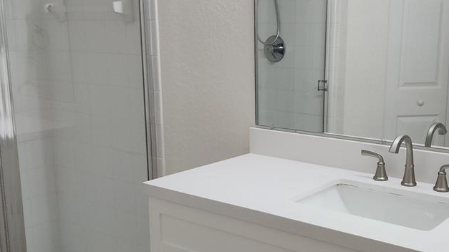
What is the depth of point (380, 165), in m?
1.840
